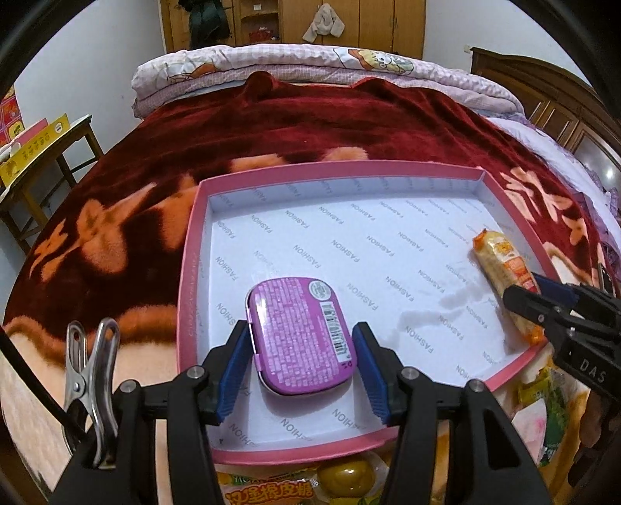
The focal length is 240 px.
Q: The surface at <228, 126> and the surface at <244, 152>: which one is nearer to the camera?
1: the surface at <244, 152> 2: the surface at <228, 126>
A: 1: the surface at <244, 152>
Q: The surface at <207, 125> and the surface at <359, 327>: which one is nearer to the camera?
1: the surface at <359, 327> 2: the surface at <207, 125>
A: 1: the surface at <359, 327>
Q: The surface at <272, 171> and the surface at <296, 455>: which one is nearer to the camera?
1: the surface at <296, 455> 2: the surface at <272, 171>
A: 1: the surface at <296, 455>
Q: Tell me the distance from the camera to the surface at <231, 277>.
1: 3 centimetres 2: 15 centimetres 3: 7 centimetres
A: 2: 15 centimetres
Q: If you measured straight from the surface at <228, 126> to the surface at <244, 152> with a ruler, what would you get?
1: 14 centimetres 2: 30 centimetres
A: 1: 14 centimetres
